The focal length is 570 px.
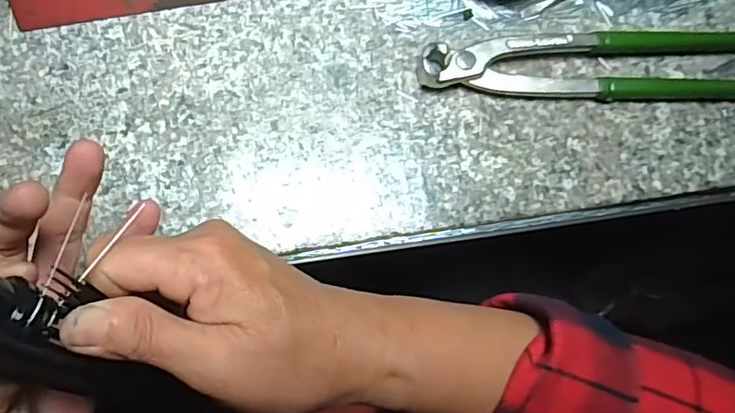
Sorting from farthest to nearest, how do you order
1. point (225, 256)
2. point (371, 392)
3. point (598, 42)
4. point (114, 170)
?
point (598, 42) > point (114, 170) > point (371, 392) > point (225, 256)

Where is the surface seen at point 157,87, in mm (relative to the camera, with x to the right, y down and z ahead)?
(-127, -72, 325)

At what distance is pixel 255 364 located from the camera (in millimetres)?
194

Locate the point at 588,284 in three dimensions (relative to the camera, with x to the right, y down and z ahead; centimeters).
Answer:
(32.8, 11.9, 92.9)

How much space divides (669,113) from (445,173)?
0.141 metres

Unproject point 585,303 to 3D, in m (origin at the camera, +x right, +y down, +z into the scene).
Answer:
(0.327, 0.149, 0.939)

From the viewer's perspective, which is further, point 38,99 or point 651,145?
point 651,145

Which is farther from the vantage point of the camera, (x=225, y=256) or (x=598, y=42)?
(x=598, y=42)

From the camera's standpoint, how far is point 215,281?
0.198 m

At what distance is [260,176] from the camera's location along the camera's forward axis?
1.060 ft

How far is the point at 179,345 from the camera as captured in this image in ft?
0.627

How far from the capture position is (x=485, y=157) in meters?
0.345

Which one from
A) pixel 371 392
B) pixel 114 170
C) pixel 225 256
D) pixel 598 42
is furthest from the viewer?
pixel 598 42

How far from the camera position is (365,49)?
350 mm

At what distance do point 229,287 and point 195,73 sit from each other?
18.0 centimetres

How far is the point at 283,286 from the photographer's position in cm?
21.1

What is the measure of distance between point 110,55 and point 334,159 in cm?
15.1

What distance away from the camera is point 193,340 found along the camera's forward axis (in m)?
0.192

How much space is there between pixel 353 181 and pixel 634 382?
0.165 m

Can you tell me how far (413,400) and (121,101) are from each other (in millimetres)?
233

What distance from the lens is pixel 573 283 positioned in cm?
94.4

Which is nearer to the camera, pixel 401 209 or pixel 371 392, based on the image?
pixel 371 392

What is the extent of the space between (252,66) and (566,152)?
193 mm
